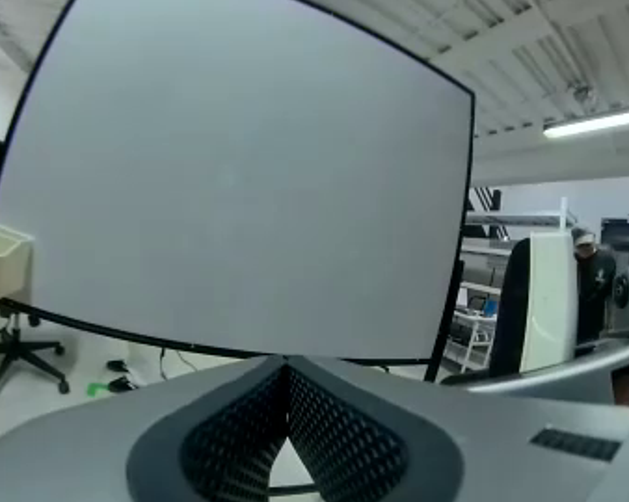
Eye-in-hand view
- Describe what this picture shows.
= A wide-angle view from a gripper shows a large blank pale panel with a black frame in a white workshop-like room, with shelves and a person in dark clothes and a cap on the right.
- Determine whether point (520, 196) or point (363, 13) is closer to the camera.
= point (363, 13)
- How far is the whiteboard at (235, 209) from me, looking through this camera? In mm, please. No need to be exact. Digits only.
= 538
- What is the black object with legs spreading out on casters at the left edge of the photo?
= It is the wheeled base of an office chair.
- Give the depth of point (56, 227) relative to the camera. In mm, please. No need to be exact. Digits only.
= 405
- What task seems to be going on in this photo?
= No clear task; the gripper is holding nothing.
